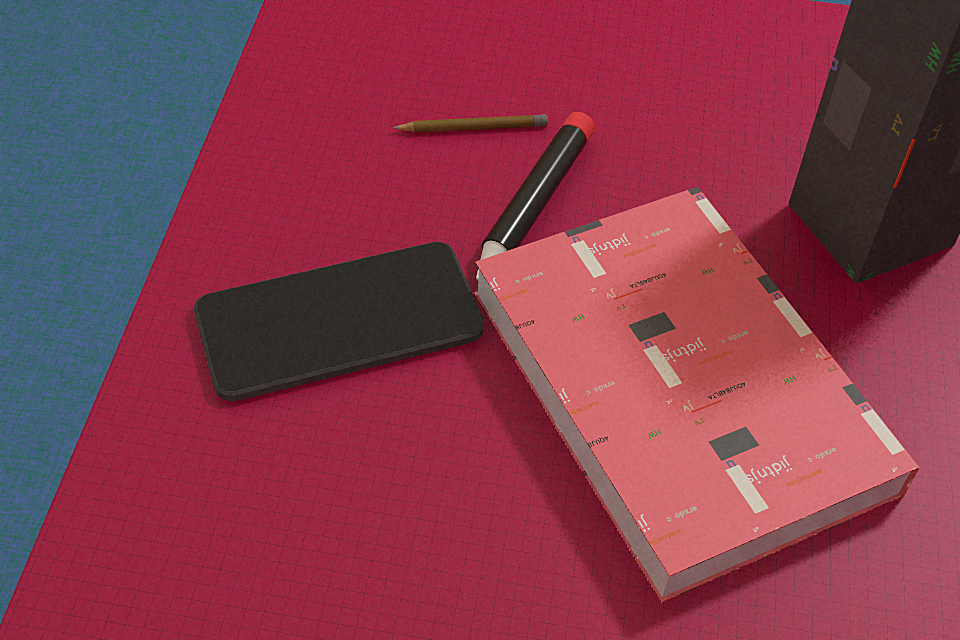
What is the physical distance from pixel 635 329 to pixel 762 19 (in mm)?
320

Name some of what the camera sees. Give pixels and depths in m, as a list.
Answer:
- phone (336,320): 0.727 m
- book (689,390): 0.681 m

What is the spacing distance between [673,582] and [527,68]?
0.39 meters

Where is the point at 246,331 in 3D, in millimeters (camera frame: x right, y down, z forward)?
(-127, 6, 720)

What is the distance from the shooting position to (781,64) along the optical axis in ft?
2.90

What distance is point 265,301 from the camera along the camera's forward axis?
0.73 m

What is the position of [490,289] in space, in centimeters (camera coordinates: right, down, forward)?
(0.6, -1.7, 72.7)

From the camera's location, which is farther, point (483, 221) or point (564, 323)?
point (483, 221)

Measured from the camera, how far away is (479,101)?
85.3cm

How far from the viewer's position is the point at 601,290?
0.72 m

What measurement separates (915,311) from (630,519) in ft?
0.76

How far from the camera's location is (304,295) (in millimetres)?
737

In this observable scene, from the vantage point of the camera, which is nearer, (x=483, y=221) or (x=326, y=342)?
(x=326, y=342)

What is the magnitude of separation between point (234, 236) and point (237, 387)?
116 mm

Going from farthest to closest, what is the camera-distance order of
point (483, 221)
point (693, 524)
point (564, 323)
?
point (483, 221)
point (564, 323)
point (693, 524)

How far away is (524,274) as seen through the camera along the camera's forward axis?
0.73m

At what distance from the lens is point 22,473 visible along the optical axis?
57.64 inches

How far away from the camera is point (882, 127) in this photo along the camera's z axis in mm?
695
